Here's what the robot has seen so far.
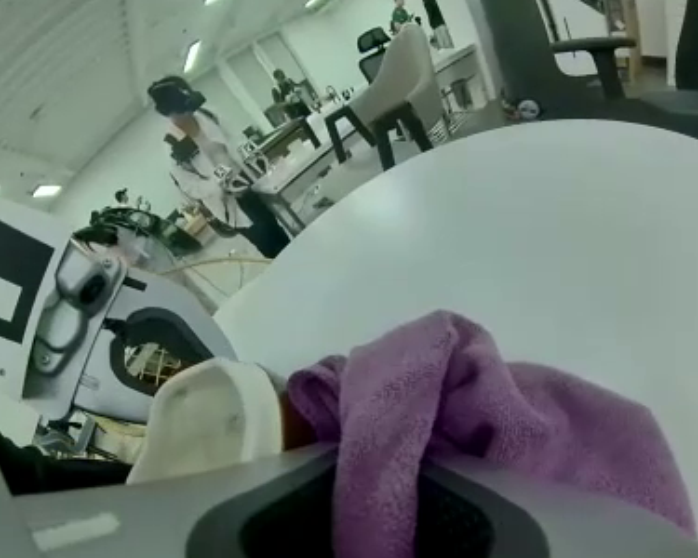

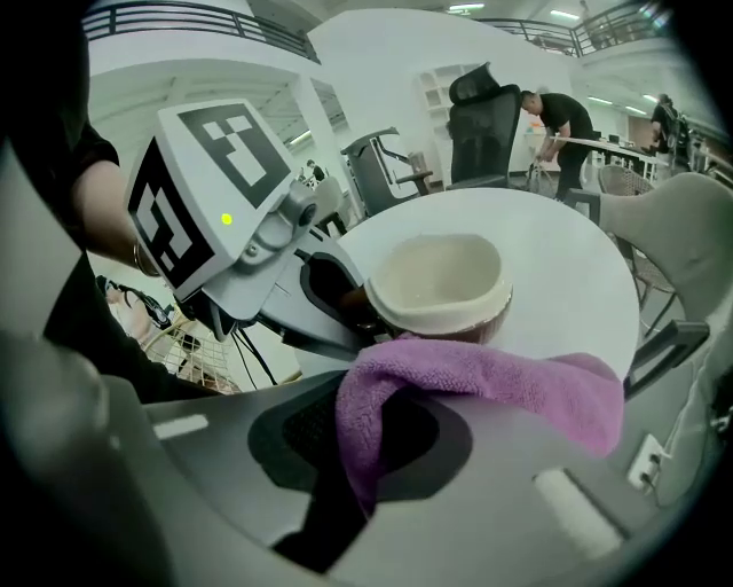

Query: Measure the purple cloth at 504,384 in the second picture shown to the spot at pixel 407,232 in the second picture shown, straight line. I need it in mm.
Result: Approx. 287 mm
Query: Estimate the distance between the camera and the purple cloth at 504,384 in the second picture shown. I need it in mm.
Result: Approx. 65 mm
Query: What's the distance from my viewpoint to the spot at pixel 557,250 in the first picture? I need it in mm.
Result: Approx. 143 mm
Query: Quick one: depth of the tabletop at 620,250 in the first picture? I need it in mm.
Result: Approx. 119 mm
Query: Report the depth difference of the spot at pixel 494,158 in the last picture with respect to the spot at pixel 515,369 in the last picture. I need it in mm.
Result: Approx. 539 mm
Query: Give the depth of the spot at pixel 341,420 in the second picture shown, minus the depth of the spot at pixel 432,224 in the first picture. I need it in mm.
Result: -145 mm
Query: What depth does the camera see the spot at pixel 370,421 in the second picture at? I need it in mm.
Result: Approx. 76 mm
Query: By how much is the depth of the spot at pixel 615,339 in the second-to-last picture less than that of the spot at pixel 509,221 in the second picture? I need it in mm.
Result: 125 mm
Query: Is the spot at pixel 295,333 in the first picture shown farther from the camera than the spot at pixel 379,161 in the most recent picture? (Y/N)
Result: N
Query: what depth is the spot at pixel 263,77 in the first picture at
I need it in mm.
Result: Approx. 4203 mm
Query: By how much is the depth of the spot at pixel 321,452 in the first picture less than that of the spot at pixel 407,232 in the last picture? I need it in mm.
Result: 224 mm
